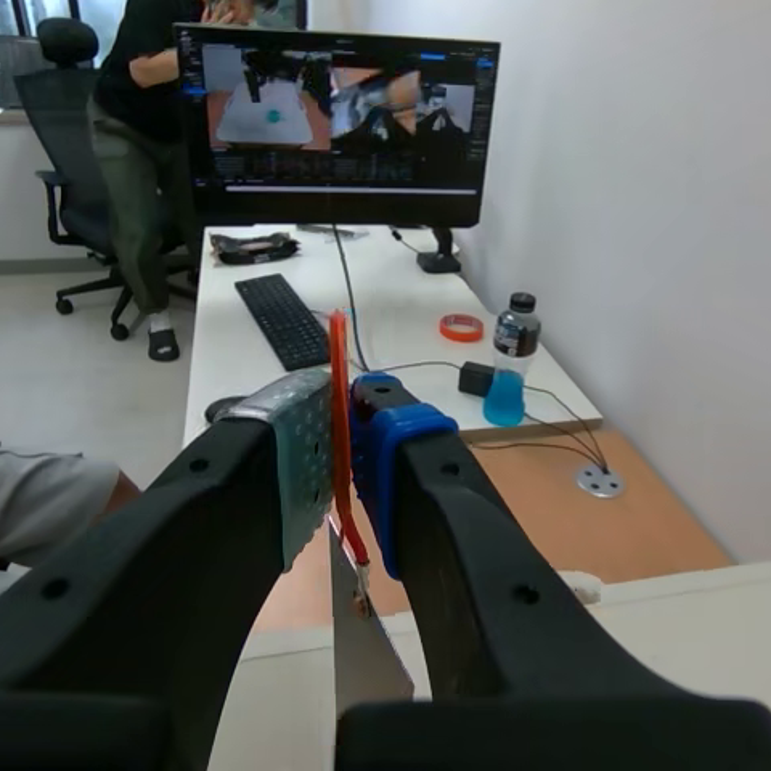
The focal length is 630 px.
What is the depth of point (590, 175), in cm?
108.6
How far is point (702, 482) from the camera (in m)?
0.88
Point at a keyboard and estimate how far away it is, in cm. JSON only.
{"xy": [289, 328], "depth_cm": 122.7}
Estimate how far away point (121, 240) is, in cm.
231.4
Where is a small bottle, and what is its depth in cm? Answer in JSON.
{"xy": [518, 328], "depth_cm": 94.0}
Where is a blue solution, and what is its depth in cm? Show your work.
Location: (503, 402)
Edges: (504, 370), (504, 426)
Apparent size = 426 − 370 = 56 px
Real size ≈ 9.3 cm
Depth = focal length × real size / apparent size = 630 × 9.3 / 56 = 104.6 cm
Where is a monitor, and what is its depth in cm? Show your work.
Location: (315, 127)
Edges: (185, 124), (489, 128)
Apparent size = √((489 − 185)² + (128 − 124)²) = 304 px
Real size ≈ 58.4 cm
Depth = focal length × real size / apparent size = 630 × 58.4 / 304 = 121.0 cm
